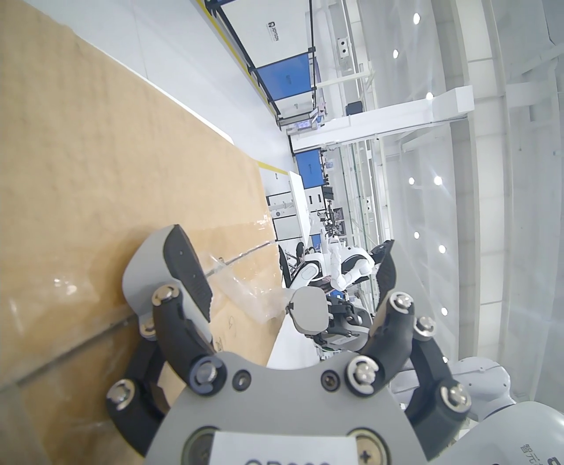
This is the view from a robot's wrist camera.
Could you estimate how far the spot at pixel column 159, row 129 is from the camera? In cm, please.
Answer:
Roughly 11.9cm from the viewpoint.
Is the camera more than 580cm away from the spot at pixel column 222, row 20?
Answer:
Nope.
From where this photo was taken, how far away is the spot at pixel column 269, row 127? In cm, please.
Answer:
Estimated at 438.3cm.
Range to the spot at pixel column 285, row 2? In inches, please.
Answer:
That's 90.6in.
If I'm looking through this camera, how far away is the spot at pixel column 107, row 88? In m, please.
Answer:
The camera is 0.088m from the spot at pixel column 107, row 88.
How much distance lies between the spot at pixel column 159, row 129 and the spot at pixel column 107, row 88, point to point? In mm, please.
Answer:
Just about 32mm.
